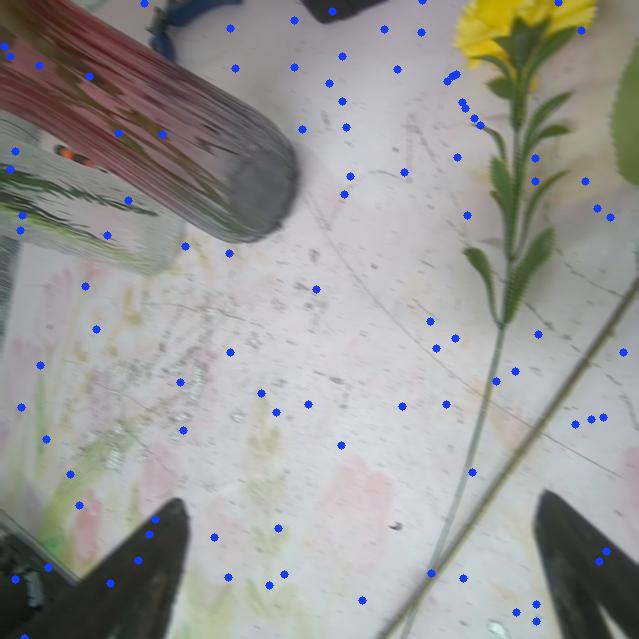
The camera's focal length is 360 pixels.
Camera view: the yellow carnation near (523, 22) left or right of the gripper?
I'm going with right.
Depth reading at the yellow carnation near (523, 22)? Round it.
19 cm.
